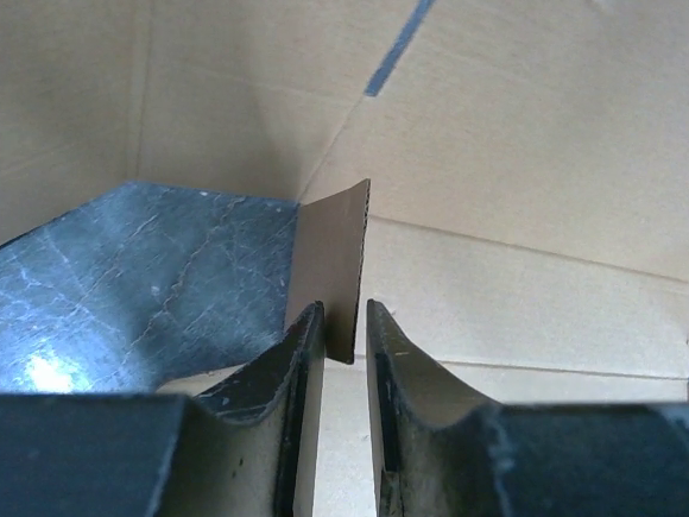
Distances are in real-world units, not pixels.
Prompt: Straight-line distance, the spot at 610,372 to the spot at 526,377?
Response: 6.0 cm

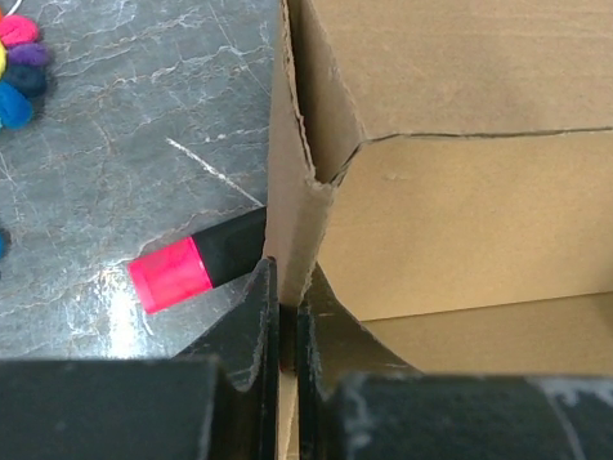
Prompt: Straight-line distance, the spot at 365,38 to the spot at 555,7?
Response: 6.0 cm

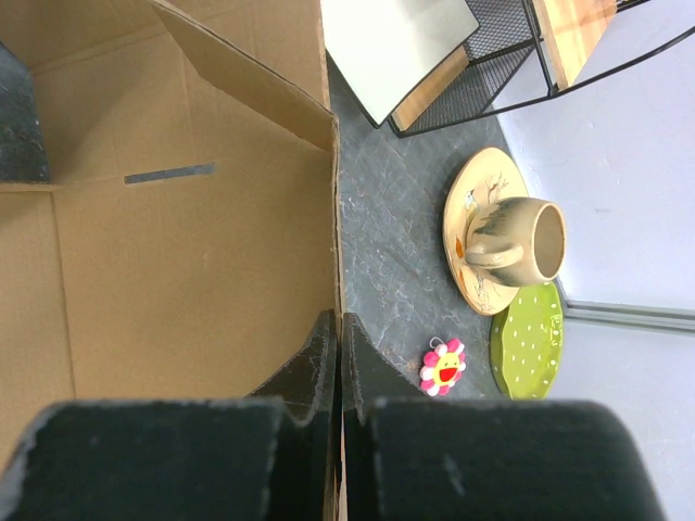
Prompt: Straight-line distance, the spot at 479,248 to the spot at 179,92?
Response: 35.0 cm

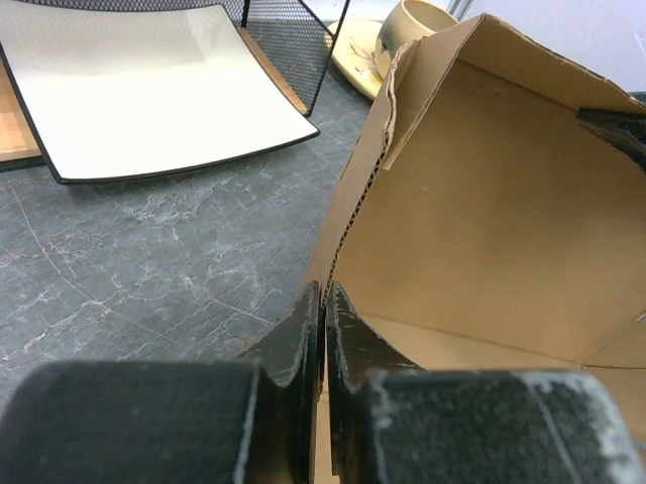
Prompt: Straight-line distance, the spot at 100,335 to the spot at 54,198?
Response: 11.6 cm

